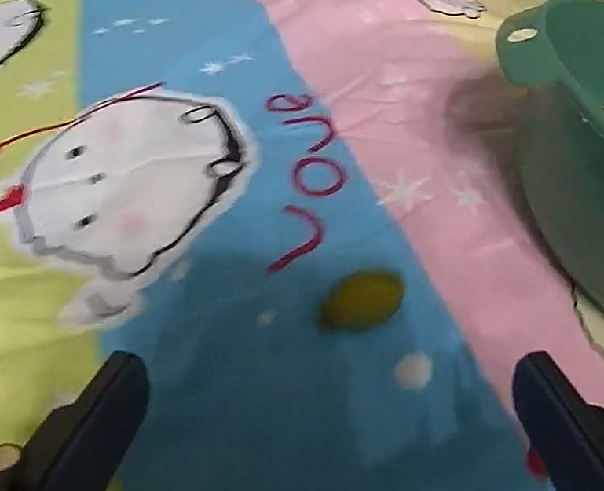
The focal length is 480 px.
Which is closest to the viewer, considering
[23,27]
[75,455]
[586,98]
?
[75,455]

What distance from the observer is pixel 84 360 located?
0.454 ft

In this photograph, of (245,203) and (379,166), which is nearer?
(245,203)

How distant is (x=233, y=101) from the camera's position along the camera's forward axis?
0.741 feet

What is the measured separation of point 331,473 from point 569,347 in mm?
99

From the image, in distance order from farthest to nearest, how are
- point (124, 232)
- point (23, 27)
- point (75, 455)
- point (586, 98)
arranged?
point (23, 27)
point (124, 232)
point (586, 98)
point (75, 455)

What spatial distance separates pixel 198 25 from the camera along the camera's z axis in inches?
10.77

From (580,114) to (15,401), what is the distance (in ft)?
0.654

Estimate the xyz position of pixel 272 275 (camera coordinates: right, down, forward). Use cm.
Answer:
(-1.0, 1.0, 16.6)

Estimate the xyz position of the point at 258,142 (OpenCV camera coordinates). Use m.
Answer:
(-0.019, -0.045, 0.208)

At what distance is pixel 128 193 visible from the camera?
7.19 inches

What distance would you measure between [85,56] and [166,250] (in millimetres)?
155

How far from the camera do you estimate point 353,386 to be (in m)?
0.143

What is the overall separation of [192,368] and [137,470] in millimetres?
37

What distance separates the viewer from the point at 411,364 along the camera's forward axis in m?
0.150

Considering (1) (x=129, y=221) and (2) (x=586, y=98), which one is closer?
(2) (x=586, y=98)

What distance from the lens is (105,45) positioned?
0.831 feet

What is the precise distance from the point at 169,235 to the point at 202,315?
0.117 feet

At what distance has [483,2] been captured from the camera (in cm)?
34.8

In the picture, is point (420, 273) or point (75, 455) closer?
point (75, 455)

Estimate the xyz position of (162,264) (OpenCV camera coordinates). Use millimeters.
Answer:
(-49, 7, 164)

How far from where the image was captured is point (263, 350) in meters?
0.149

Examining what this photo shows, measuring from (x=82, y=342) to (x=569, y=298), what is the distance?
0.180m
